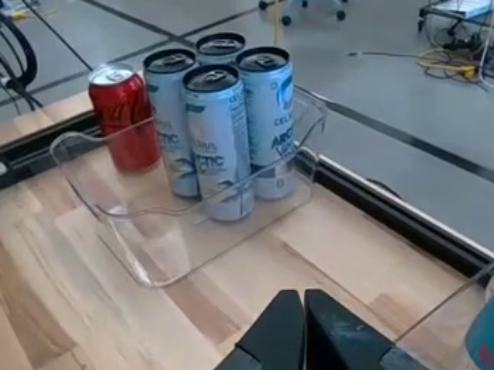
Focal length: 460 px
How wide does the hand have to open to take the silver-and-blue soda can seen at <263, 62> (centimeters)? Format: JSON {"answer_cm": 4.7}
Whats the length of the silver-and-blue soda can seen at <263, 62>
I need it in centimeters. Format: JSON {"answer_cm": 16.1}
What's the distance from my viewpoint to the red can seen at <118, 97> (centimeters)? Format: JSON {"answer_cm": 52.6}
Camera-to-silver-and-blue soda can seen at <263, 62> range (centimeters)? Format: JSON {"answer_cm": 44.0}
